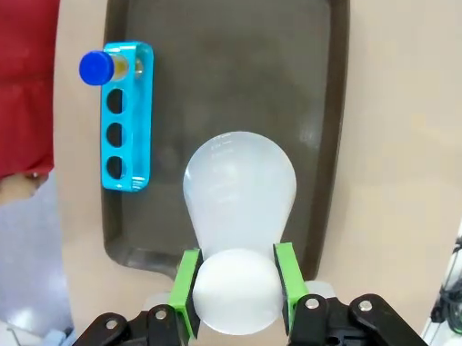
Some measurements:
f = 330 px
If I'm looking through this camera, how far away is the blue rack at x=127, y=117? 35.4 cm.
